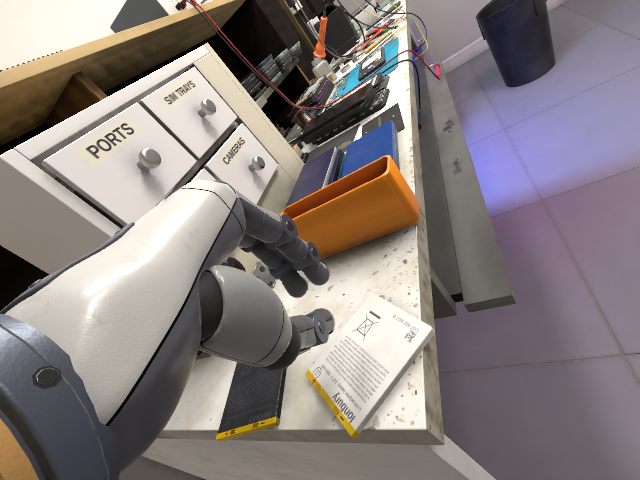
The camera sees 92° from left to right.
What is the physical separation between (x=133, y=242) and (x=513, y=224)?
4.298 feet

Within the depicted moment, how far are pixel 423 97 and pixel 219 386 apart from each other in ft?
2.476

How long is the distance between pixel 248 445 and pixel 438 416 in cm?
20.5

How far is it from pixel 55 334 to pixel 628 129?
1.630 m

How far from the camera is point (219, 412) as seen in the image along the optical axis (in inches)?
10.57

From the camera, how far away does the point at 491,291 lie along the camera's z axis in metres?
0.311

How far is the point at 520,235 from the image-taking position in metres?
1.097

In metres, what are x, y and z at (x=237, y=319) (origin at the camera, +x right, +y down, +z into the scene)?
(-0.026, 0.025, 0.097)

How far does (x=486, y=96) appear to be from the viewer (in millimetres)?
1893

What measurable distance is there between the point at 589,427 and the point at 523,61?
1.728m

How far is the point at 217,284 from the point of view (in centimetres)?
9.7

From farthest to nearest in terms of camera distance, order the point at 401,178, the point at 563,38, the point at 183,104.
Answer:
the point at 563,38, the point at 183,104, the point at 401,178

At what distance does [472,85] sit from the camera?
6.889ft

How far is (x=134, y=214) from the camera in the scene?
0.868ft

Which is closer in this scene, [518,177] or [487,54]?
[518,177]

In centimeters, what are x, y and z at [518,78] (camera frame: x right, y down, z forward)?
(109.6, -89.2, 170.8)

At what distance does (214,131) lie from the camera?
1.238 ft

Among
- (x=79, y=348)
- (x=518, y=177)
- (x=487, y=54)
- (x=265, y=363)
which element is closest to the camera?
(x=79, y=348)

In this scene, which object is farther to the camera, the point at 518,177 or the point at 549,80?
the point at 549,80

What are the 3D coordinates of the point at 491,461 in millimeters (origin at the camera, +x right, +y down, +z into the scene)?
(407, 526, 735)

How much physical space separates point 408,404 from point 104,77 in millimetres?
757

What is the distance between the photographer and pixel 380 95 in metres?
0.566

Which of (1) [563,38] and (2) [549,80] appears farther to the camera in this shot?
(1) [563,38]
